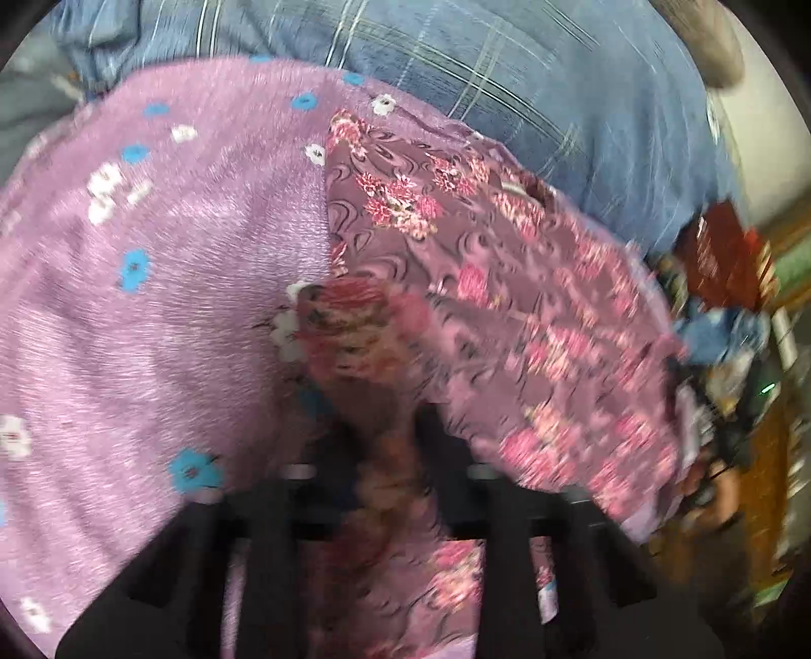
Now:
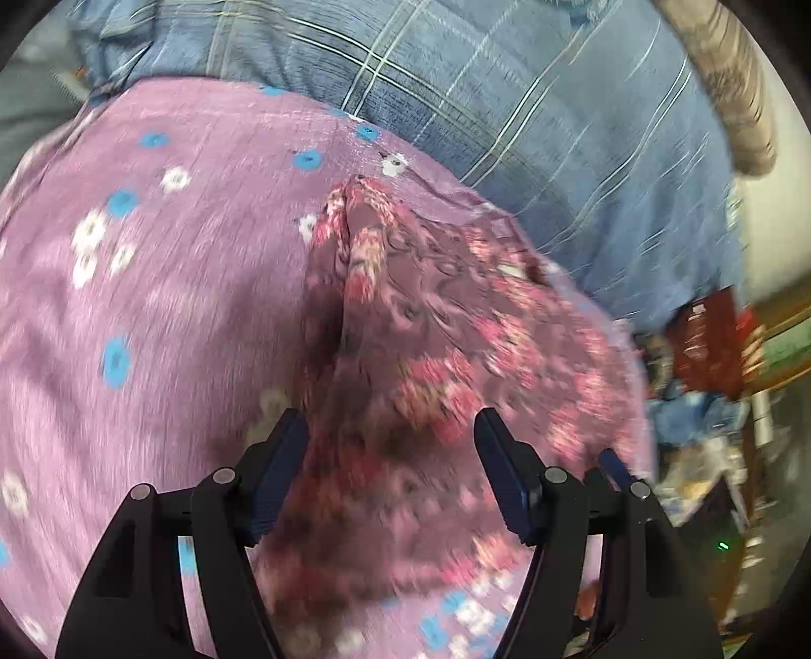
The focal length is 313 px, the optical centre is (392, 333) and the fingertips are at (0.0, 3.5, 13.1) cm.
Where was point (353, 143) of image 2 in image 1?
[342, 88]
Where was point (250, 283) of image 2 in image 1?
[266, 193]
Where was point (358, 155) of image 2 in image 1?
[348, 98]
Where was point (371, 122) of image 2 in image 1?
[356, 72]
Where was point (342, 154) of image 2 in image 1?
[334, 97]
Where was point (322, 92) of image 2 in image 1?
[305, 54]
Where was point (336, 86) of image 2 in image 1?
[318, 48]
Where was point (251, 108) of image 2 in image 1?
[244, 73]
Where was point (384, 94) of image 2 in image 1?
[363, 47]
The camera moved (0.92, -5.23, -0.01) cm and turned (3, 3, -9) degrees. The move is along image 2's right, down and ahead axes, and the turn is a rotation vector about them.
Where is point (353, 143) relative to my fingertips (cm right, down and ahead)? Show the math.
Same point in image 1: (342, 88)
Lens distortion: too large to triangulate
Estimated depth ≈ 20.9 cm
Right of the camera ≈ -3.1 cm
Down from the camera ≈ -14.7 cm
Offset = (right, down, depth) - fingertips = (-3.1, -14.7, 20.9) - (0.0, 3.5, 13.1) = (-3.1, -18.2, 7.8) cm
Between the fingers? no
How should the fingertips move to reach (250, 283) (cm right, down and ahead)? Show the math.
Same point in image 1: (266, 193)
Lens distortion: too large to triangulate
Estimated depth ≈ 14.5 cm
Right of the camera ≈ -7.2 cm
Down from the camera ≈ -2.5 cm
Offset = (right, down, depth) - fingertips = (-7.2, -2.5, 14.5) - (0.0, 3.5, 13.1) = (-7.2, -6.0, 1.4) cm
Between the fingers? no
